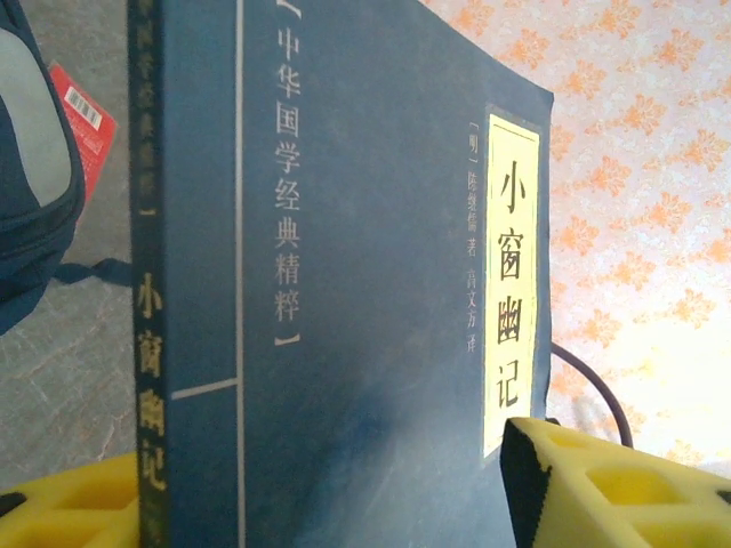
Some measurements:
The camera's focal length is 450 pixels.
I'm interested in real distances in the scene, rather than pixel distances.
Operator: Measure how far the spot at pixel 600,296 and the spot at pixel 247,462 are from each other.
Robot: approx. 69.9 centimeters
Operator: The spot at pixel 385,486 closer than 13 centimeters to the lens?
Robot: yes
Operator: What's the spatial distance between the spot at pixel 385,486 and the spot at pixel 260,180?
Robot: approx. 6.7 centimeters
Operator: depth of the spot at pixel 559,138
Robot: approx. 65.2 centimeters
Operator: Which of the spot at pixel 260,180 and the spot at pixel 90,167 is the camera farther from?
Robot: the spot at pixel 90,167
